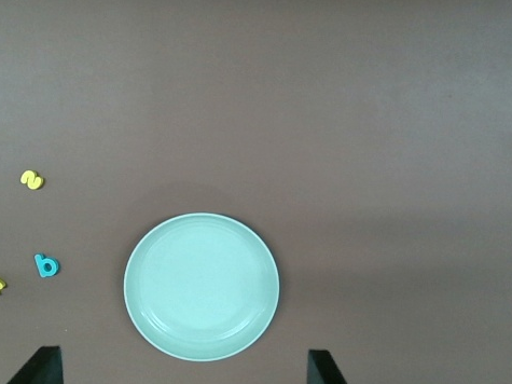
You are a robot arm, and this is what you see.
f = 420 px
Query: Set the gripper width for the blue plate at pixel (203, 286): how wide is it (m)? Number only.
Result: 0.198
